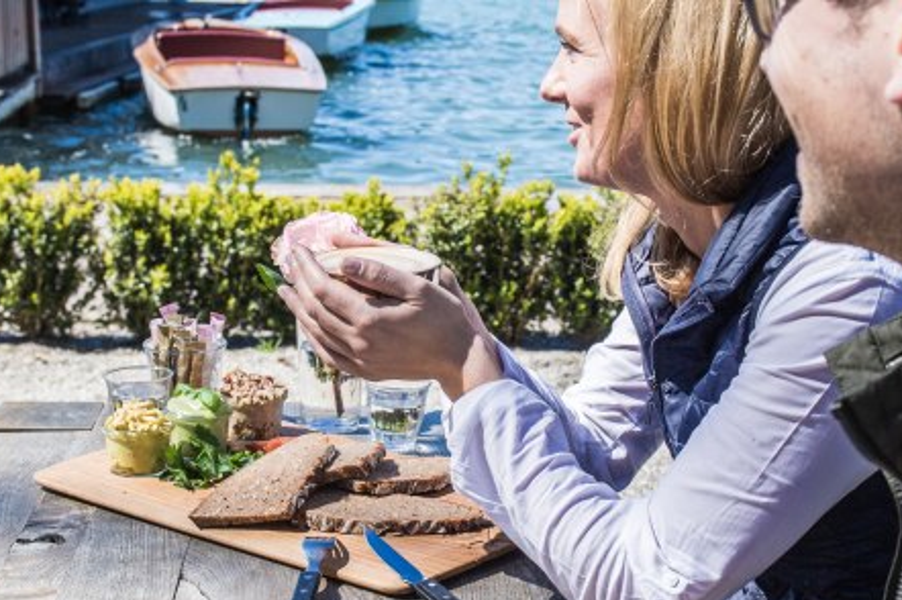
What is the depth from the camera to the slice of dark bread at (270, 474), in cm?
278.1
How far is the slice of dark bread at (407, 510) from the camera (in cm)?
276.2
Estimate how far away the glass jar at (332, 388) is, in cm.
354.9
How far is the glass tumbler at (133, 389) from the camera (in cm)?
321.7
